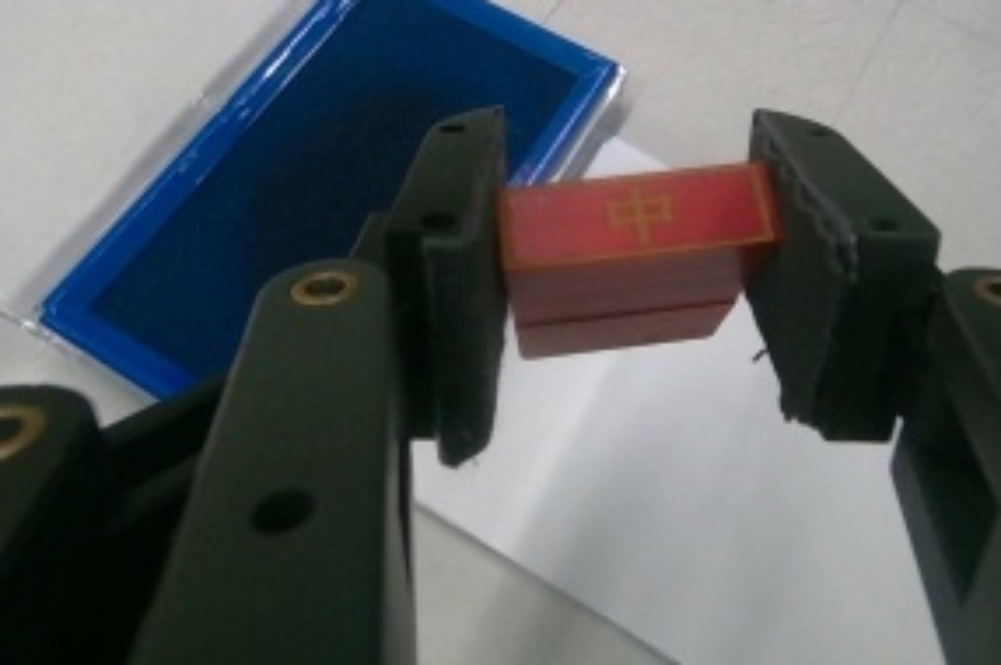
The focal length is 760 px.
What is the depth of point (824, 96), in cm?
22.8
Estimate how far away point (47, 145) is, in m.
0.206
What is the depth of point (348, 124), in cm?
19.8
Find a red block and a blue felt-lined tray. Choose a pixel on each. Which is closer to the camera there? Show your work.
Red block: at (631, 253), depth ~ 9.8 cm
Blue felt-lined tray: at (400, 54), depth ~ 20.8 cm
Comparison: 9.8 < 20.8
Answer: red block
